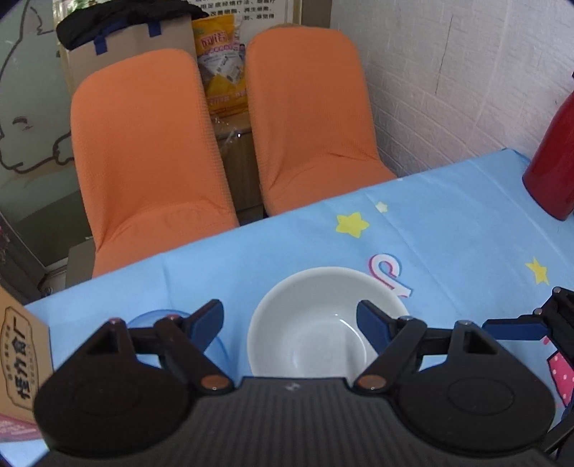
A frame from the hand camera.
Check whether the distance from the camera to point (x=258, y=251) exceeds 0.5 m. Reply YES or NO.
NO.
Tell me the distance from the viewpoint to point (x=121, y=357).
0.063 m.
Out of point (x=148, y=74) and point (x=360, y=109), which is closer in?
Point (x=148, y=74).
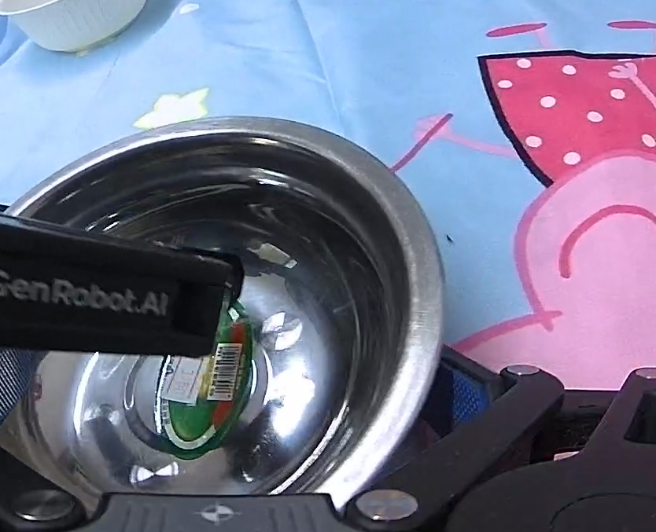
Check whether the distance from the camera to point (x=82, y=422) exceeds 0.2 m. Reply YES or NO.
NO.
Tell me the distance from the viewpoint to point (x=322, y=120).
0.243 m.
Out of point (x=275, y=100) and point (x=573, y=287), which is closer in?
Point (x=573, y=287).
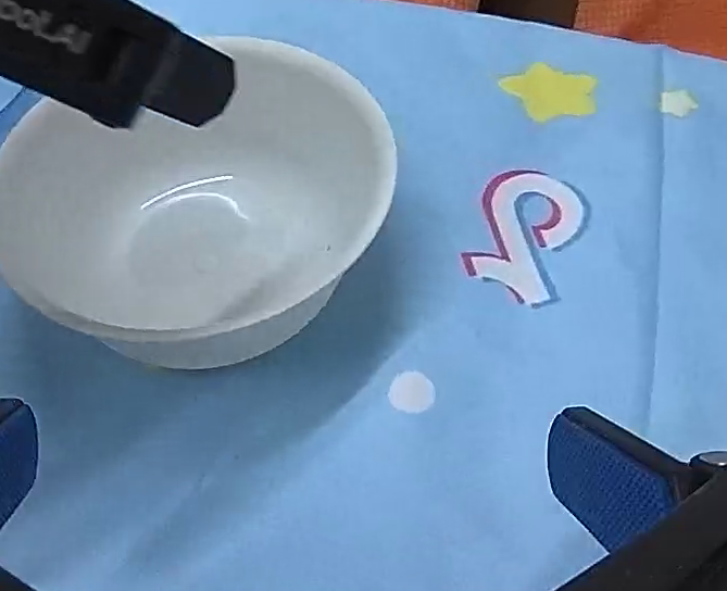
Check whether the distance from the camera to point (x=129, y=102) exceeds 0.077 m. Reply YES or NO.
YES.
Tell me the distance from the viewpoint to point (x=381, y=247).
0.247 m.
Out of point (x=222, y=578) and point (x=474, y=352), which is closer in?
Point (x=222, y=578).
